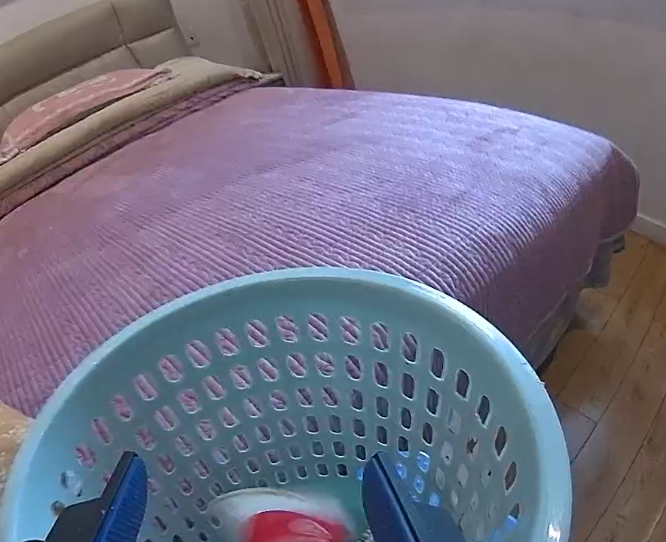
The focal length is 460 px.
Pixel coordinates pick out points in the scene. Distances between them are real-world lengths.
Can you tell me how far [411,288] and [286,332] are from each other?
89mm

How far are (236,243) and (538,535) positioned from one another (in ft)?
1.993

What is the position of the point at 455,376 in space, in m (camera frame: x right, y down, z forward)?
(0.066, 0.054, 0.238)

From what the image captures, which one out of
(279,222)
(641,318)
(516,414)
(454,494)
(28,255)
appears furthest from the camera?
(641,318)

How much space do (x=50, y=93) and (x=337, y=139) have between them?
149.6 centimetres

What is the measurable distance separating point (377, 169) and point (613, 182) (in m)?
0.521

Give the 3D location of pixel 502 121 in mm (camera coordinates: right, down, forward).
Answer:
(386, -343, 962)

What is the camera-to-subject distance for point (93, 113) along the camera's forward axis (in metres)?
1.434

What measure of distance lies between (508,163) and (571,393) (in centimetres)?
56.1

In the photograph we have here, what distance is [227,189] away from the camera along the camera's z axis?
0.873 m

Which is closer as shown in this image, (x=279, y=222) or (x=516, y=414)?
(x=516, y=414)

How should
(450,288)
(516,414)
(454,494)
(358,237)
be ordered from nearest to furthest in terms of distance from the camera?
(516,414), (454,494), (450,288), (358,237)

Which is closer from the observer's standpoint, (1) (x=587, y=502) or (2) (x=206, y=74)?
(1) (x=587, y=502)

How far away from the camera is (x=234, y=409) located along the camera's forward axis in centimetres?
31.3

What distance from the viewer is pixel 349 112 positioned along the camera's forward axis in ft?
3.797

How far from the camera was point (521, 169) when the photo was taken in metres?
0.749

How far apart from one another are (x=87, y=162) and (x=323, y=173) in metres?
0.956

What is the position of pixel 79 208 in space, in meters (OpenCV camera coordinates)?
(-0.615, -0.176, 1.025)

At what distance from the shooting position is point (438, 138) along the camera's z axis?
0.910m

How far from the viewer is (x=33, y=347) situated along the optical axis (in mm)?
571

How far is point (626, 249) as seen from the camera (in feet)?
4.546

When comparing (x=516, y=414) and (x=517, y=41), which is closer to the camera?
(x=516, y=414)

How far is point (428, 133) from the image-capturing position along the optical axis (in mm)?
937
